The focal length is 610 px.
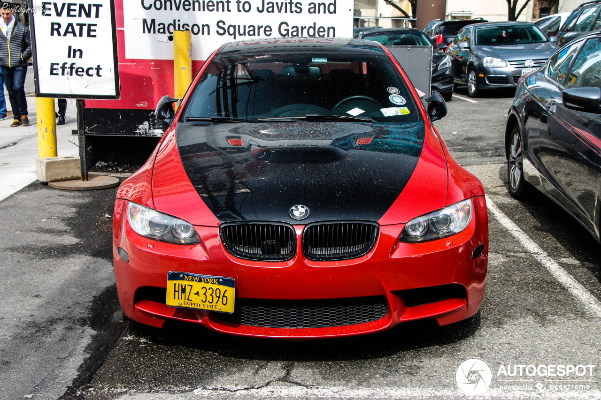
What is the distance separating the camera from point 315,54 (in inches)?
174

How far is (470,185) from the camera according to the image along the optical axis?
3135mm

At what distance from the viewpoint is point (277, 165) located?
3.15 metres

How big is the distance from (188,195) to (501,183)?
435 cm

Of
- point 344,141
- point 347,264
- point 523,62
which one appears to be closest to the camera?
point 347,264

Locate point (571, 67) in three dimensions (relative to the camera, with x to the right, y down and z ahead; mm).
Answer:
(2155, -1052, 4871)

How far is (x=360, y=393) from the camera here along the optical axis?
2662mm

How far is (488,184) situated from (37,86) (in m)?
4.71

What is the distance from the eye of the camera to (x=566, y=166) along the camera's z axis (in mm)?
4250

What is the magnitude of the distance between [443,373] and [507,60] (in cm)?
1074

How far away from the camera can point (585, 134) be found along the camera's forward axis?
3.94m

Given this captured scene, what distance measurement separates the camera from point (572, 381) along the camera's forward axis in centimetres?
275

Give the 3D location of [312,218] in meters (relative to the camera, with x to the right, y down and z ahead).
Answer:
(0.05, 0.09, 2.78)

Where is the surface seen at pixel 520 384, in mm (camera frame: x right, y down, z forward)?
(984, 828, 2742)

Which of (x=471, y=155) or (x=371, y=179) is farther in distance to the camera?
(x=471, y=155)

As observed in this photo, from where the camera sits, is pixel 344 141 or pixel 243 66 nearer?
pixel 344 141

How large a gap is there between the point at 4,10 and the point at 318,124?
317 inches

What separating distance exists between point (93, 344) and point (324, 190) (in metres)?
1.43

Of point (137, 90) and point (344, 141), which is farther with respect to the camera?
point (137, 90)

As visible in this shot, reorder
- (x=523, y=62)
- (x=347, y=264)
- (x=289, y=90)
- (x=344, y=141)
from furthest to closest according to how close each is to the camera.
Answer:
(x=523, y=62), (x=289, y=90), (x=344, y=141), (x=347, y=264)

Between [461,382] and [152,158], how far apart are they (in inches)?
81.5

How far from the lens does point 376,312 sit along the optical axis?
2.84m

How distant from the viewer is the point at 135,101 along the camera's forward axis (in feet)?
23.4
